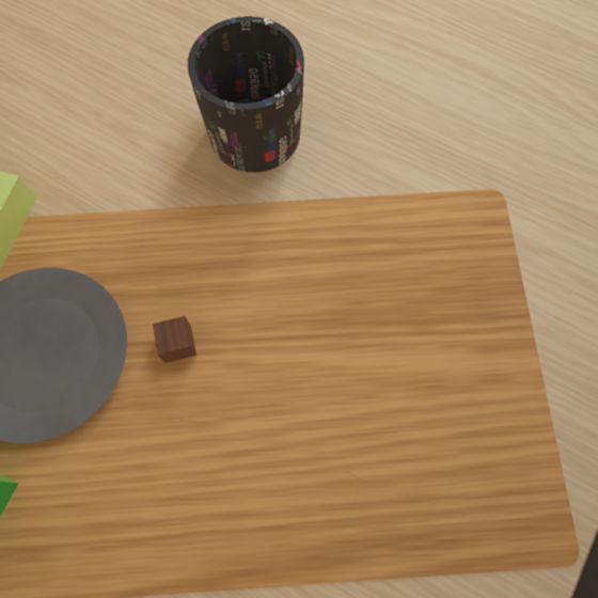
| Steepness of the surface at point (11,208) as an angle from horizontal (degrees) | 90° |
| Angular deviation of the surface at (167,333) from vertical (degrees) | 90° |
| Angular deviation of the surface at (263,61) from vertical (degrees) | 2° |
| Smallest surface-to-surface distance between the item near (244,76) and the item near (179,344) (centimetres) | 13.8 cm |
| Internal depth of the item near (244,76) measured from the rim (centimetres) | 8.1 cm |
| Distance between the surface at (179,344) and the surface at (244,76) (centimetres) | 23.3 cm |
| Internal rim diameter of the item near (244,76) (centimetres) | 7.5 cm |
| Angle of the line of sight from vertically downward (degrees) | 20° |
